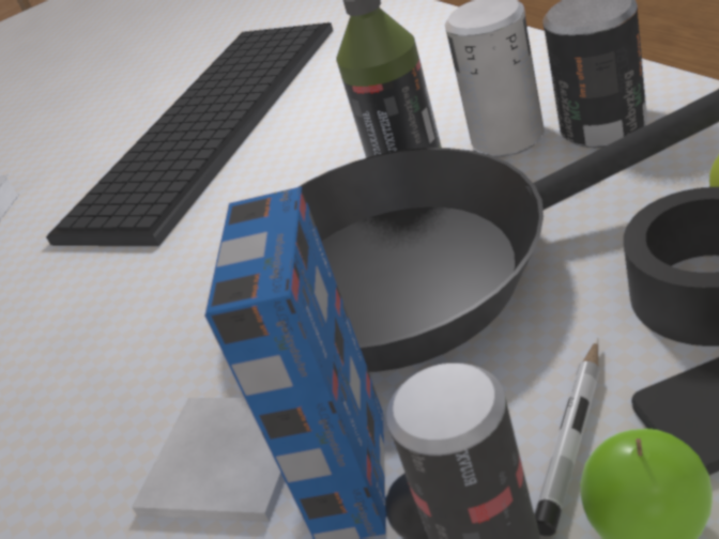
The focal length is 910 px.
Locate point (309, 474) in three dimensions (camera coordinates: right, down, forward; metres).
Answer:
(-0.026, 0.108, 0.483)

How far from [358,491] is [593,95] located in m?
0.402

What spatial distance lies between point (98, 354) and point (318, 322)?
1.077ft

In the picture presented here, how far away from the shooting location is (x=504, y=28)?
2.372 ft

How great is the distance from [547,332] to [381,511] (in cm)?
17.5

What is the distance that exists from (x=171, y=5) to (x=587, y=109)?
84.1 centimetres

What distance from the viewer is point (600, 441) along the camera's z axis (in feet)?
1.722

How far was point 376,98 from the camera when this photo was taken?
2.479ft

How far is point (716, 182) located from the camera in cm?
62.5

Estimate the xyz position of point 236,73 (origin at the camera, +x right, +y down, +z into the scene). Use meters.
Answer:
(-0.142, -0.228, 1.062)

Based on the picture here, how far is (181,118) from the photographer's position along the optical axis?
100.3cm

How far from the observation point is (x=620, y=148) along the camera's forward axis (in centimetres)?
65.6

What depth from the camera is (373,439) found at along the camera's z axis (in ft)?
1.763

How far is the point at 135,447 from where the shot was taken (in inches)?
24.70

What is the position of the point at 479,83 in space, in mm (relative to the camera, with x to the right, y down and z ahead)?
(100, -154, 753)

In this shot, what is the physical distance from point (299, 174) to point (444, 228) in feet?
0.646

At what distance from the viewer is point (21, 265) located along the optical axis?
872mm

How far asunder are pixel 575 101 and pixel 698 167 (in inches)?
4.38
